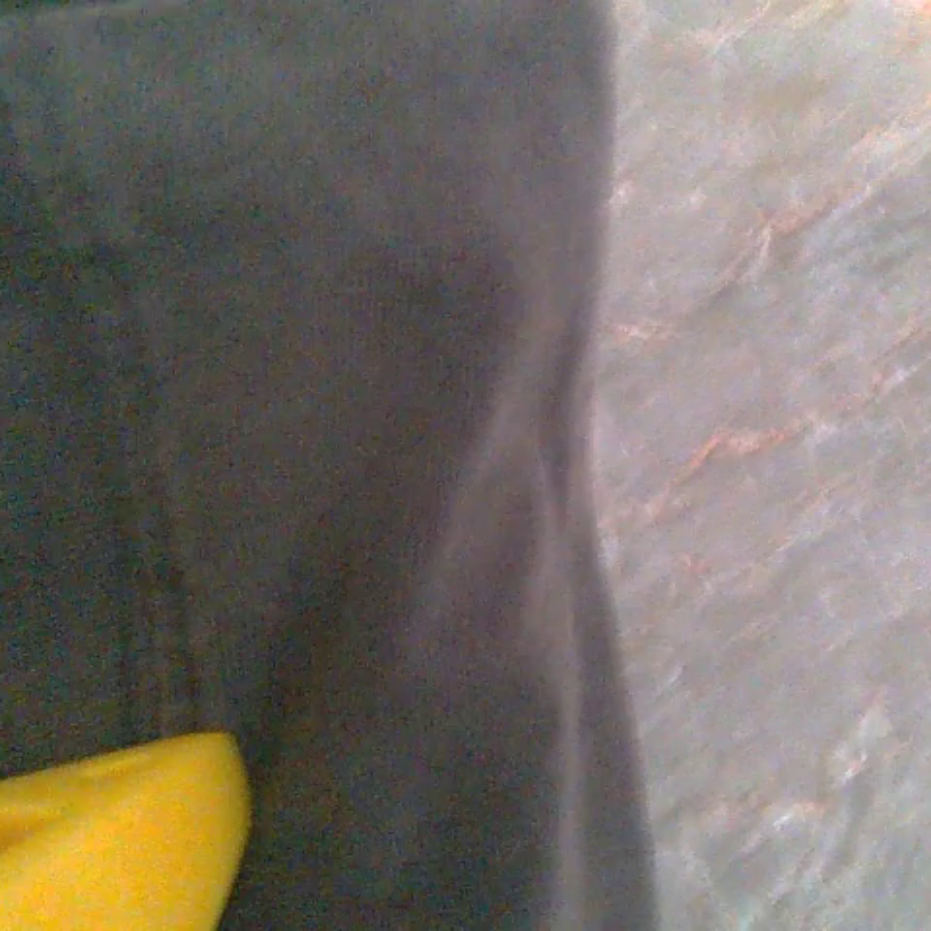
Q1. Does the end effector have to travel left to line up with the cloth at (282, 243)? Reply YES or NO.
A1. YES

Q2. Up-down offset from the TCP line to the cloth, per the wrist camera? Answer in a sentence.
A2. In the tool frame, the up-or-down offset from the tool line to the cloth is 5.4 centimeters up.

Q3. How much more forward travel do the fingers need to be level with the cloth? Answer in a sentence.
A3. The axial distance from the jaws to the cloth is 4.2 centimeters.

